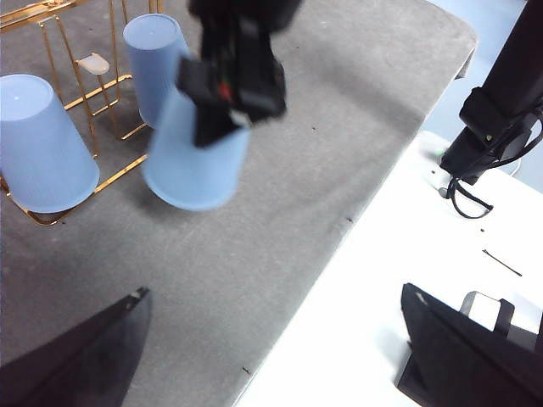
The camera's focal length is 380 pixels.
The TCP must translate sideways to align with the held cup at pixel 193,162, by 2.7 in left.
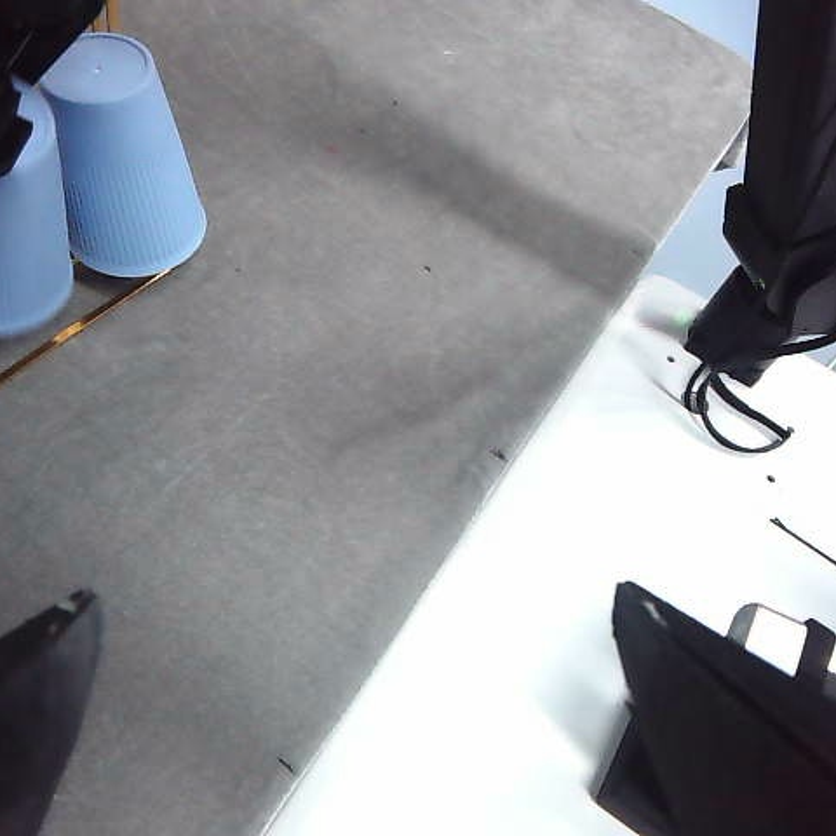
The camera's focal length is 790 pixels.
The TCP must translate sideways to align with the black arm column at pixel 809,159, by 9.6 in right.
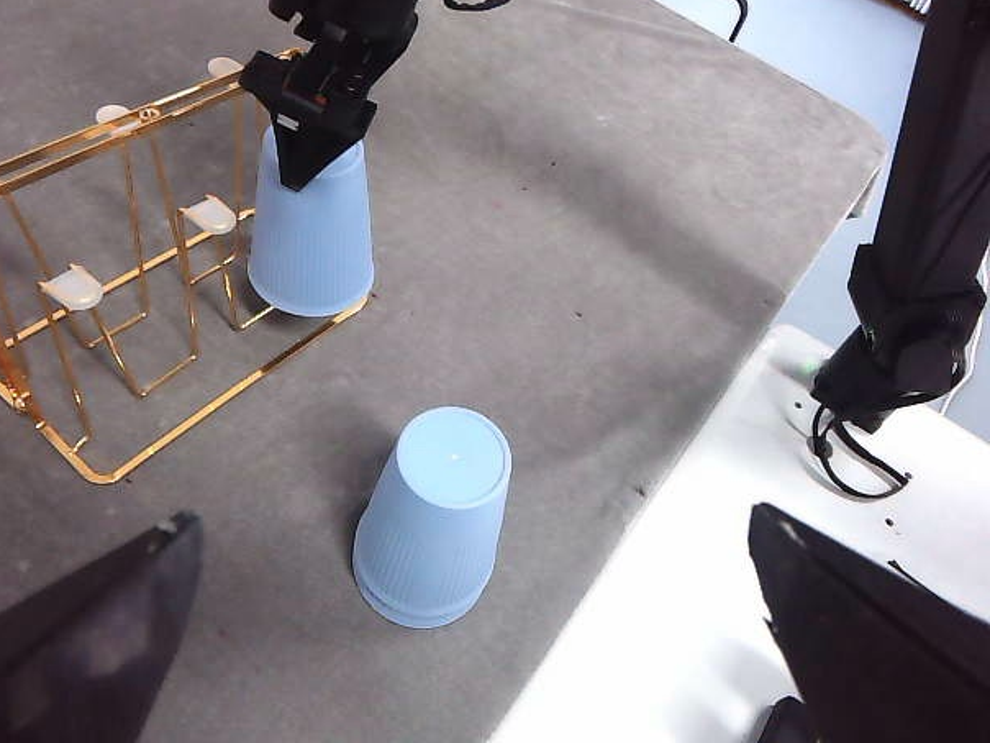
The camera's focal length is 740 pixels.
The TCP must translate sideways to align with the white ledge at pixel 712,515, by 6.4 in right.
